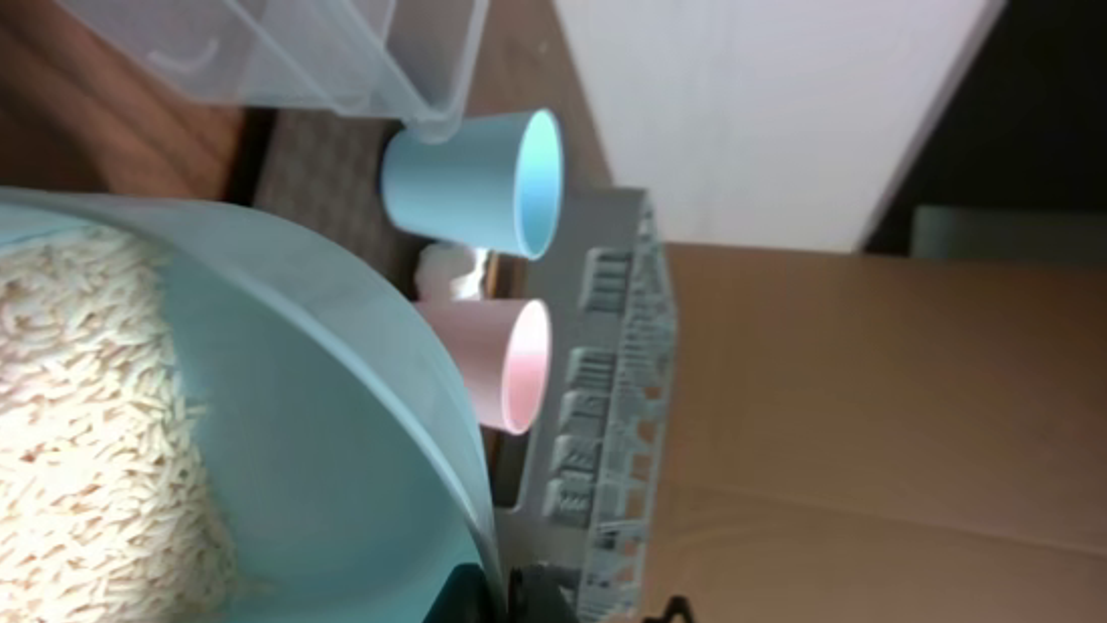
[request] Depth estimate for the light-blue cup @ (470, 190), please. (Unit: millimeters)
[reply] about 327 millimeters
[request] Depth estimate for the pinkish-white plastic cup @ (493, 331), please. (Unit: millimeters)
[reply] about 342 millimeters
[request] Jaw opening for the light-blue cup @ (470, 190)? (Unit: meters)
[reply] about 0.063 meters
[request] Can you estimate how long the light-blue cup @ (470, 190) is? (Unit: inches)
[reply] about 4.1 inches
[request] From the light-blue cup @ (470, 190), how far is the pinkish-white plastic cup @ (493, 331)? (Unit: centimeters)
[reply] about 7.2 centimeters
